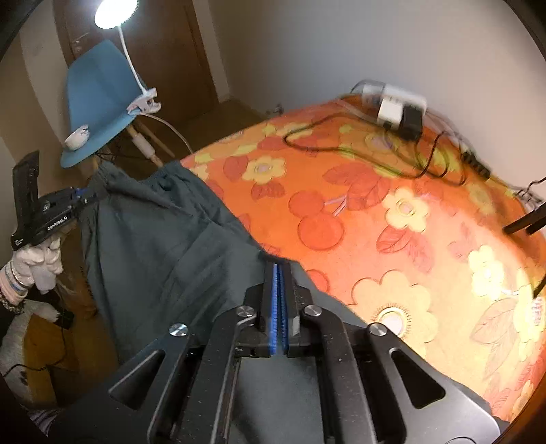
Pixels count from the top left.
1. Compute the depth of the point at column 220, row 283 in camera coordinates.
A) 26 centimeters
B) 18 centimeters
B
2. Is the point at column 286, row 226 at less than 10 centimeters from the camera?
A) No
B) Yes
A
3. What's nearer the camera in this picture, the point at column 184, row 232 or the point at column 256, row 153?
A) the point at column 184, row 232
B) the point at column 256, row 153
A
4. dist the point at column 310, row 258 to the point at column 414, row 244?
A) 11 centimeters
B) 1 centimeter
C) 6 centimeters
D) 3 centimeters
A
